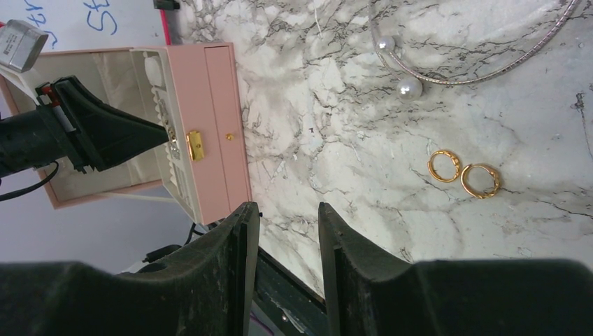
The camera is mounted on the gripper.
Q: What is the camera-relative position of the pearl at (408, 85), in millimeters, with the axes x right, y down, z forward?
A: [67, -51, 184]
